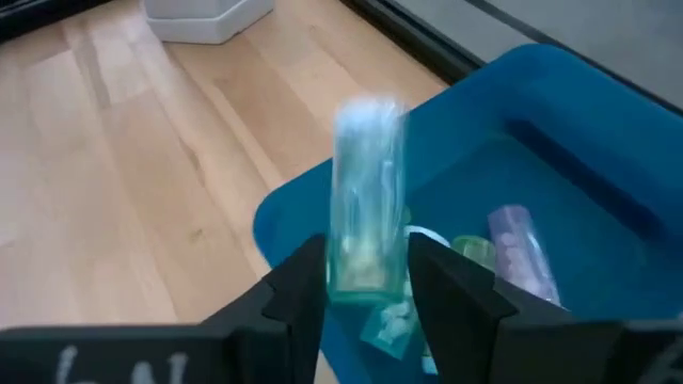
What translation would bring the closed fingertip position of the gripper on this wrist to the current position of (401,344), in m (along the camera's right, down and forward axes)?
(0.019, 0.057, 0.060)

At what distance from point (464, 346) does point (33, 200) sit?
0.304 meters

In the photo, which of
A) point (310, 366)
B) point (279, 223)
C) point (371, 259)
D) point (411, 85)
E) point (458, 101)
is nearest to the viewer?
point (310, 366)

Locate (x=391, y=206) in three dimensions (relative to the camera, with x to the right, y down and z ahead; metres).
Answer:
(0.016, 0.005, 0.109)

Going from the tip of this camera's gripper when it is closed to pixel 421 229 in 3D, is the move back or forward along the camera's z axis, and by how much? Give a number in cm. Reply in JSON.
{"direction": "forward", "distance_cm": 9.8}

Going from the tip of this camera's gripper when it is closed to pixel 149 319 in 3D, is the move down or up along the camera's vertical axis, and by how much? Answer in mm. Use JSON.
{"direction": "down", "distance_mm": 55}

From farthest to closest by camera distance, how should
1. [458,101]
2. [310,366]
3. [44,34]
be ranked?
[44,34] → [458,101] → [310,366]

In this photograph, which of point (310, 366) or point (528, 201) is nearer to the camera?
point (310, 366)

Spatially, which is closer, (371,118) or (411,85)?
(371,118)

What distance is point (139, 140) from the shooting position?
26.8cm

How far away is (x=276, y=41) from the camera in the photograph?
320 mm

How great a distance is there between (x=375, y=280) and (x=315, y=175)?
0.237 feet

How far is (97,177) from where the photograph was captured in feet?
0.823

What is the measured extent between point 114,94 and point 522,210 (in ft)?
1.094

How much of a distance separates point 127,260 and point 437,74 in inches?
10.43

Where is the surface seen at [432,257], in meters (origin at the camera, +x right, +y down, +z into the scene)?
(0.023, 0.017, 0.086)

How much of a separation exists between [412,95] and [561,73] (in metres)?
0.108

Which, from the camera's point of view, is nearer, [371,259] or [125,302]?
[371,259]

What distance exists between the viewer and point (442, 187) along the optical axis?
0.731ft

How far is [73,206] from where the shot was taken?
23.9 centimetres

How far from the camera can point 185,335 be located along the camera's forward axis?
3.3 cm

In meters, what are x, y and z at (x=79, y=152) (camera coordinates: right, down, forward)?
(-0.206, -0.031, 0.265)

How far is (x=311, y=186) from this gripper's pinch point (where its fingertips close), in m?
0.062

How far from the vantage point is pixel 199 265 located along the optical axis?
0.209 m

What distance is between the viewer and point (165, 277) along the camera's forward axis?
0.678 ft

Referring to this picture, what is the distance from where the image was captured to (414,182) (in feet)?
0.729

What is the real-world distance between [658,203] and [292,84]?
0.840 feet
